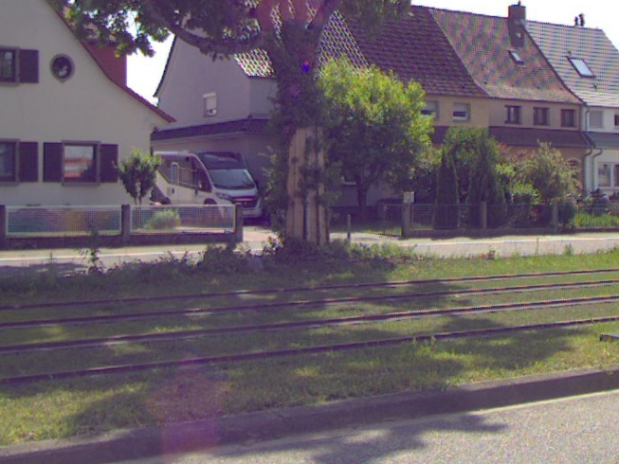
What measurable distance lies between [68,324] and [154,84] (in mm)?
35761

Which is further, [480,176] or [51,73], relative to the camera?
[480,176]

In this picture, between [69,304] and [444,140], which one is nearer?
[69,304]

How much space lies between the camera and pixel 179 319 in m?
10.3

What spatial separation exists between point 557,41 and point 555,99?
5792 mm

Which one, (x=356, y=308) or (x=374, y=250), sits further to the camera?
(x=374, y=250)

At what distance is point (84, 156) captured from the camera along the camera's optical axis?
30.1 meters

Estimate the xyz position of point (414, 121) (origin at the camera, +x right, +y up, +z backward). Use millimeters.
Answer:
(3926, 3986, -34919)

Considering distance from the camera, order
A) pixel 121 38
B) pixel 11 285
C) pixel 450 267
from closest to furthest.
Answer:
pixel 11 285 < pixel 450 267 < pixel 121 38

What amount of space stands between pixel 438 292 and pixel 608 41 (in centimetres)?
4481

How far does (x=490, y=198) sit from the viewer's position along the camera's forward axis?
102 feet

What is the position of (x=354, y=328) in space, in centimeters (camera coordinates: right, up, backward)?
(46, -95, -978)

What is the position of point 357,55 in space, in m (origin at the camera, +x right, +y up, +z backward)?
(2.15, 7.56, -41.26)

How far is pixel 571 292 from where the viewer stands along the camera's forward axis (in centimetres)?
1289

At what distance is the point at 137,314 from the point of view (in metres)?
10.7

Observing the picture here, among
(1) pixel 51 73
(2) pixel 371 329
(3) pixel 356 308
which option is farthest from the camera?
(1) pixel 51 73

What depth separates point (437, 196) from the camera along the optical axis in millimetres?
30032

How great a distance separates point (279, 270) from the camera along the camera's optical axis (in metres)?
15.2

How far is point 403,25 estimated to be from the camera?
148ft

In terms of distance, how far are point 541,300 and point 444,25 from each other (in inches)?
1440

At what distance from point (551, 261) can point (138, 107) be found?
16.9m

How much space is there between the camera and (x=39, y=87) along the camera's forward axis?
28.5 m

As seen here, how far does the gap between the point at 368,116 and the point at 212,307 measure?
23.3m
